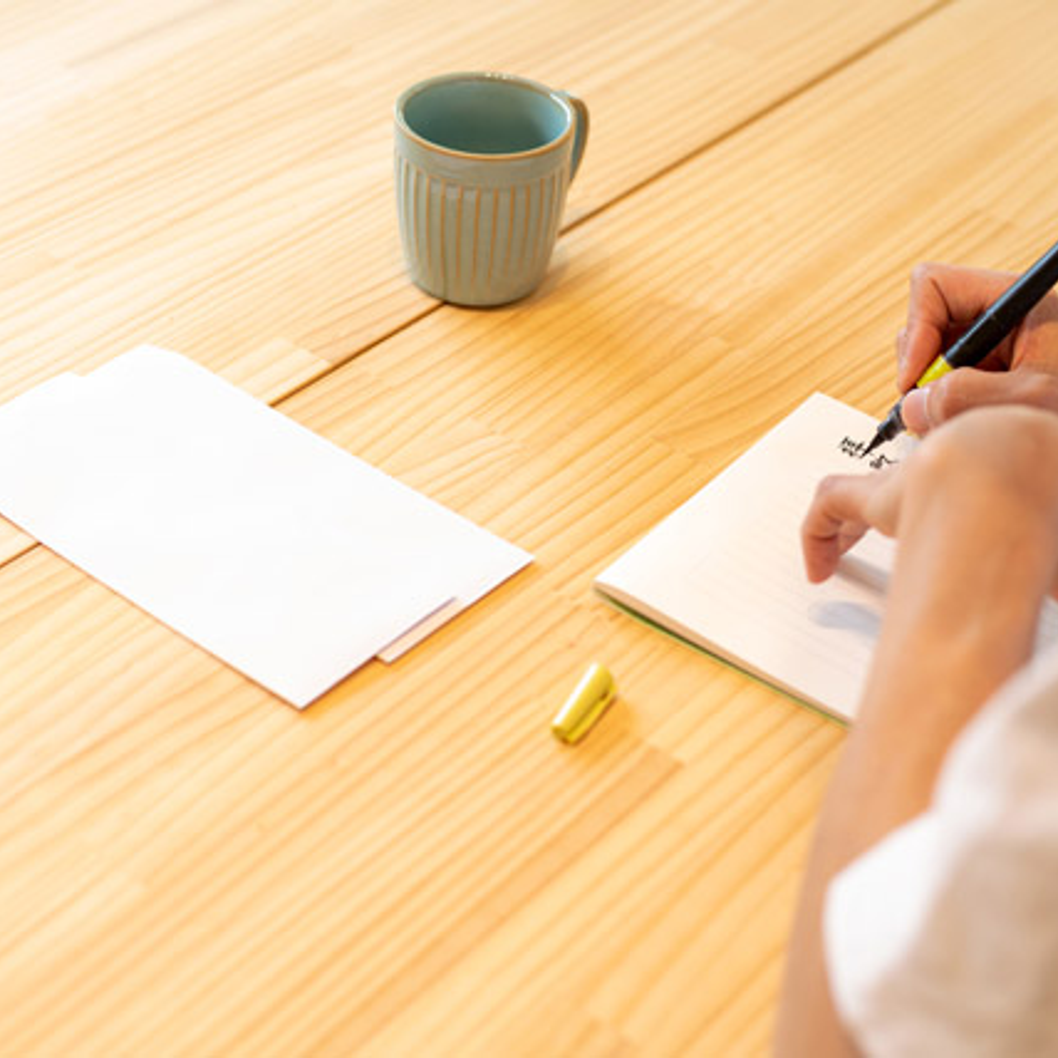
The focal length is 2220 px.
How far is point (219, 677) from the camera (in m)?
0.724
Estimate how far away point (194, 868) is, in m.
0.672
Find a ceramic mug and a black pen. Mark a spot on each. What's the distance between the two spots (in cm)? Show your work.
Ceramic mug: at (484, 182), depth ≈ 84.5 cm
Black pen: at (1024, 293), depth ≈ 79.1 cm
Offset across the image ≈ 19.9 cm
Depth offset = 84.5 - 79.1 = 5.4 cm
Straight-line distance = sqrt(offset across the image^2 + depth offset^2) = sqrt(19.9^2 + 5.4^2) = 20.6 cm
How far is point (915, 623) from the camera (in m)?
0.628
